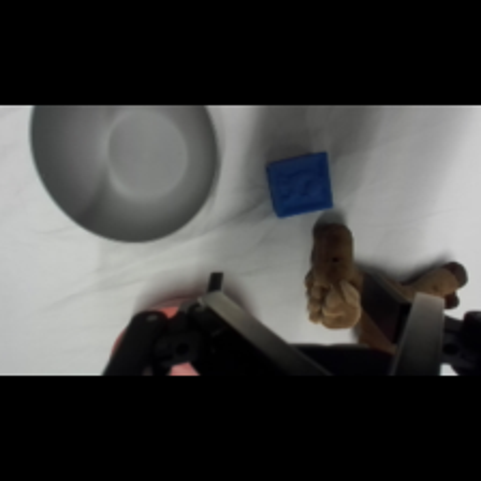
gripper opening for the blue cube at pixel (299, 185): 5.9 cm
